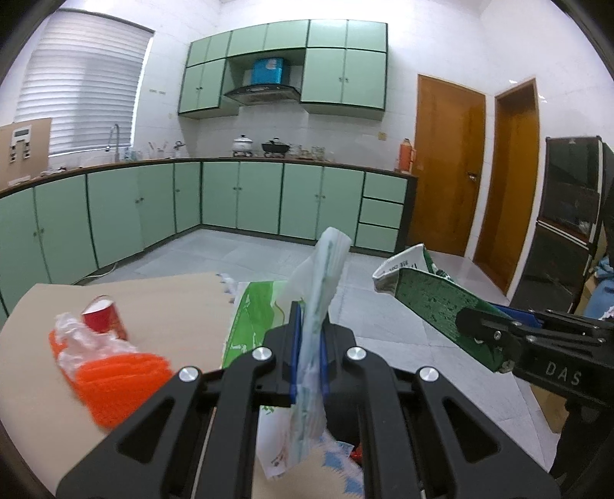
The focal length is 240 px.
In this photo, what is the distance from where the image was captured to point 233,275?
1.56m

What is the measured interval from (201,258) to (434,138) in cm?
263.0

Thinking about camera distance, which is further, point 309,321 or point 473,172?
point 473,172

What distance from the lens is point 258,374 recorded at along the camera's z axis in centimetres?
7.1

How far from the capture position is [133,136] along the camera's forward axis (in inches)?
66.59

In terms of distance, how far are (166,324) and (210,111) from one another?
108.97 inches

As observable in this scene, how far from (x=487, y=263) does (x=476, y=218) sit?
548 mm

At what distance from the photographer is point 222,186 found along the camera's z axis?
2.25 meters

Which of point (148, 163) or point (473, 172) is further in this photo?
point (473, 172)

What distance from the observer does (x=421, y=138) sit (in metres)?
2.17

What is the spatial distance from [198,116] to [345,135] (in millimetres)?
1854

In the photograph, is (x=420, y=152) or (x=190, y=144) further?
(x=190, y=144)

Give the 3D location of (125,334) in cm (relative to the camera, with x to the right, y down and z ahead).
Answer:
(-26.8, 12.1, 25.0)

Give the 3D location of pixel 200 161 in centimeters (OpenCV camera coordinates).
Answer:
(-115.9, -96.5, 220.1)

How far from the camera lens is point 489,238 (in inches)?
84.10

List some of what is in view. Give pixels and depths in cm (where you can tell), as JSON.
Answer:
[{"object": "carton", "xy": [434, 303], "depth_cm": 13.6}, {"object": "cardboard-topped table", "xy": [165, 303], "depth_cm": 34.8}, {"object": "dark cabinet", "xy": [568, 227]}, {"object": "flat white-and-green plastic bag", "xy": [319, 303], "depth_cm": 9.7}, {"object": "small red cup", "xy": [106, 317]}]

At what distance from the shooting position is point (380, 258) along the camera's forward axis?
2.12 m

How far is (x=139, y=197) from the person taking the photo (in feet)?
4.87
